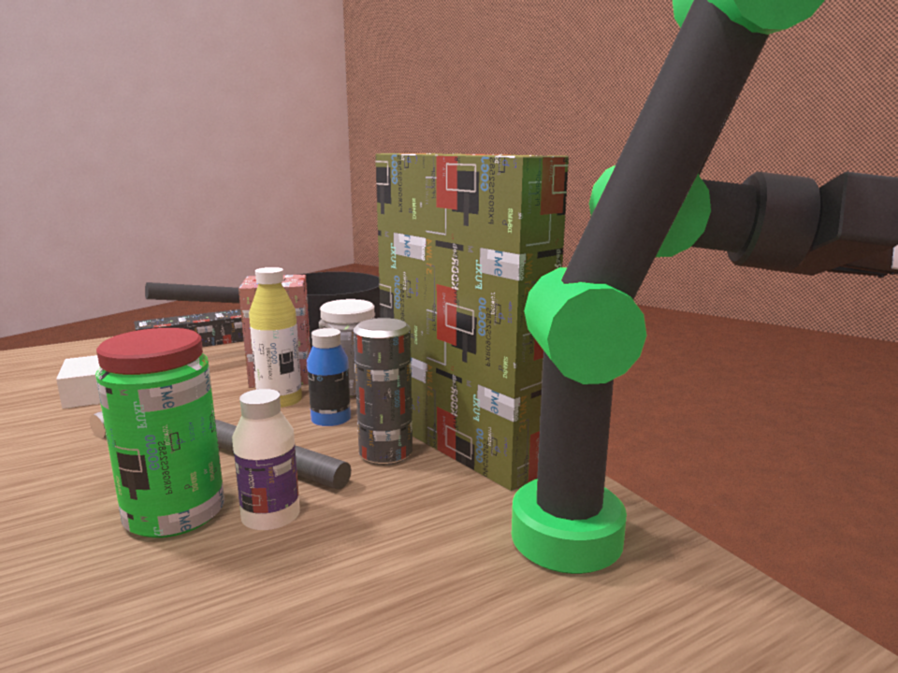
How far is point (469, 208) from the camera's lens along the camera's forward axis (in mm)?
522

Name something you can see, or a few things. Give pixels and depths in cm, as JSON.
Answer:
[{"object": "can", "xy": [383, 390], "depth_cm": 56.8}]

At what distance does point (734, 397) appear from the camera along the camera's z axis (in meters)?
2.376

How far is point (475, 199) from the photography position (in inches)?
20.22

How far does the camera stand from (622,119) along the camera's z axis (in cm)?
355.9

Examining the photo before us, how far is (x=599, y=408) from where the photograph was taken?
1.397 feet

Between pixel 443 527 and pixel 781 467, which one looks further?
pixel 781 467

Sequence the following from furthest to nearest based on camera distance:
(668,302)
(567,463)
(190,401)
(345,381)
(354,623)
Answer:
(668,302) > (345,381) > (190,401) > (567,463) > (354,623)

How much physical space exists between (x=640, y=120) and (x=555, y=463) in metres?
0.237

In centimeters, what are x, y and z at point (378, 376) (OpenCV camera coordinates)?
(-6.4, 3.6, 56.4)

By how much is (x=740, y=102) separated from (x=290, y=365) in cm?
324.4

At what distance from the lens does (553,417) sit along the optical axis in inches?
17.08

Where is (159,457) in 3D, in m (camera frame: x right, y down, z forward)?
(-0.214, 0.090, 0.460)

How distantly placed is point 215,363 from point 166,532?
16.77 inches

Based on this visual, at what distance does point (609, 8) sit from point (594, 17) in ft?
0.302

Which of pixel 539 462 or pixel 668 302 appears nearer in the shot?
pixel 539 462

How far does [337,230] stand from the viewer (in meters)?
4.845

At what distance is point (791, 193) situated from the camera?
1.392 ft
